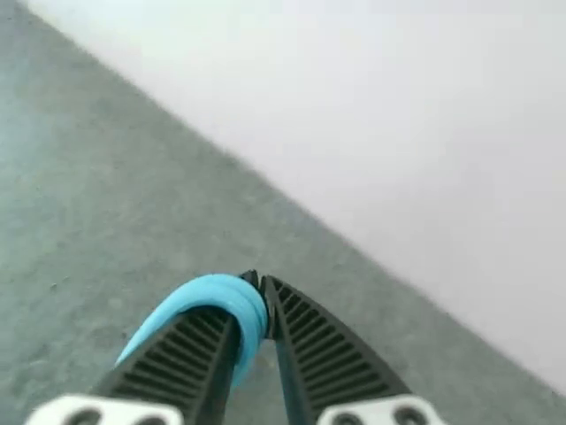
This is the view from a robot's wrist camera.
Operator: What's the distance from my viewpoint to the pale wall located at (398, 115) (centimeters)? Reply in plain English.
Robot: The pale wall located at (398, 115) is at a depth of 34.1 centimeters.
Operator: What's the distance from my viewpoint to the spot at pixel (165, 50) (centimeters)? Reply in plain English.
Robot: The spot at pixel (165, 50) is at a depth of 41.1 centimeters.
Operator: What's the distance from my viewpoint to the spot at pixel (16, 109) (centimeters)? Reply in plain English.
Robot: The spot at pixel (16, 109) is at a depth of 39.2 centimeters.
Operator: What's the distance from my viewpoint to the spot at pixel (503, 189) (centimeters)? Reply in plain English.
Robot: The spot at pixel (503, 189) is at a depth of 34.3 centimeters.
